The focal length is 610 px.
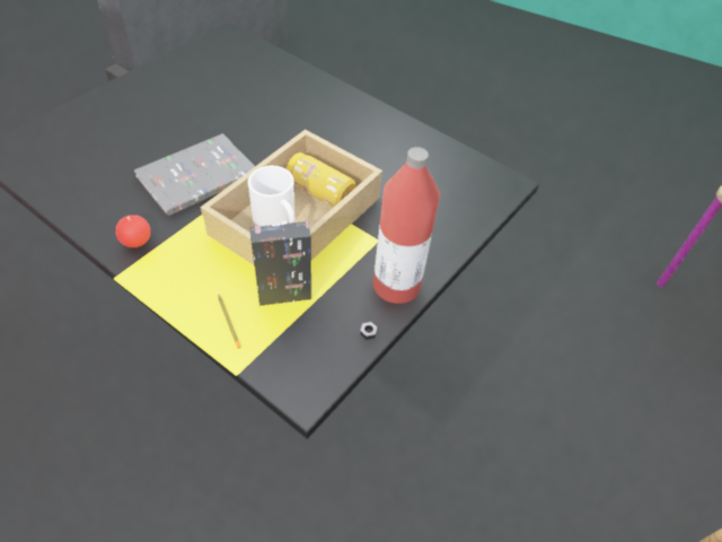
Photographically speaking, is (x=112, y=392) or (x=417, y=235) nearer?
(x=417, y=235)

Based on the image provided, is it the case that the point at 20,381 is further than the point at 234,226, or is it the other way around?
the point at 20,381

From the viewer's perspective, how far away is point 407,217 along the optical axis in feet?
3.072

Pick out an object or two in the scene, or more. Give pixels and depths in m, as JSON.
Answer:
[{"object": "mug", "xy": [272, 204], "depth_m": 1.130}, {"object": "box", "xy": [282, 262], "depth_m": 1.004}, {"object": "bottle", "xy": [405, 229], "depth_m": 0.958}, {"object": "book", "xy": [193, 173], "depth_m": 1.272}]

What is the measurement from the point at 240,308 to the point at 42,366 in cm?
112.1

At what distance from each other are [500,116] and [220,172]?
72.94 inches

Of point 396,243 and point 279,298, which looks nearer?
point 396,243

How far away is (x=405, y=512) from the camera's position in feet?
5.415

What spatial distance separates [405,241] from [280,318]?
0.878 feet

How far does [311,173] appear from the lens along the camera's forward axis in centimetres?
121.7

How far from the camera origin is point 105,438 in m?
1.735

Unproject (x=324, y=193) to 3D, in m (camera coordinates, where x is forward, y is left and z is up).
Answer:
(1.209, 0.073, 0.153)

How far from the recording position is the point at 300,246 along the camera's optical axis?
3.224 ft

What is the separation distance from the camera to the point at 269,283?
1.041 m

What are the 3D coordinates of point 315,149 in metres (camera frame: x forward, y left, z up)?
(1.291, 0.097, 0.257)

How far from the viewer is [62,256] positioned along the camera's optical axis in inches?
84.34

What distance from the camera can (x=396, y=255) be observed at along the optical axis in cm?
100.9

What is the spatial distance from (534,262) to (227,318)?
4.850 ft
